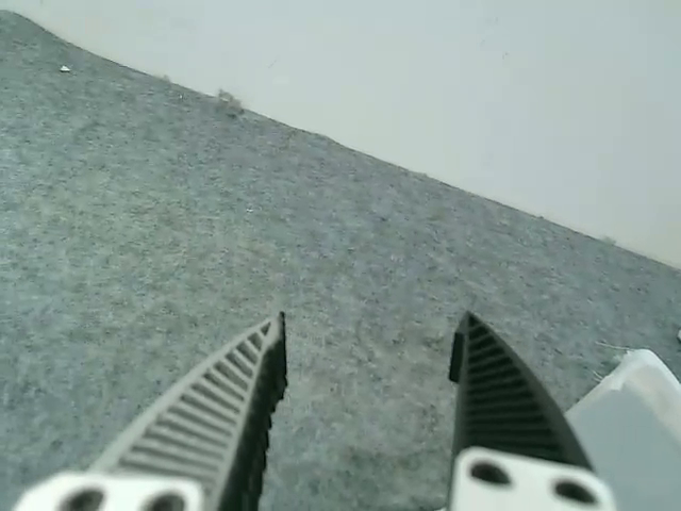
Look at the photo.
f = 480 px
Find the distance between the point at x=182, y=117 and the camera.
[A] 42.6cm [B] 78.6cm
A
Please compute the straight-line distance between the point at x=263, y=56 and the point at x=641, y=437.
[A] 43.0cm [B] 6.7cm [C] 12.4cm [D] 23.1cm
A
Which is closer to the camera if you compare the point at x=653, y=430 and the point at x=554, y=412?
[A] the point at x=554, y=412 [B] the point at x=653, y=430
A
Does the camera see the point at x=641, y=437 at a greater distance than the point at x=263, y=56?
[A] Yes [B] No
B
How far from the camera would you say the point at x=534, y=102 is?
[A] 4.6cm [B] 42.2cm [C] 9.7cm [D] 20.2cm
B
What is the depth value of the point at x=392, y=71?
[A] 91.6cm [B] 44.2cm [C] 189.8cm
B
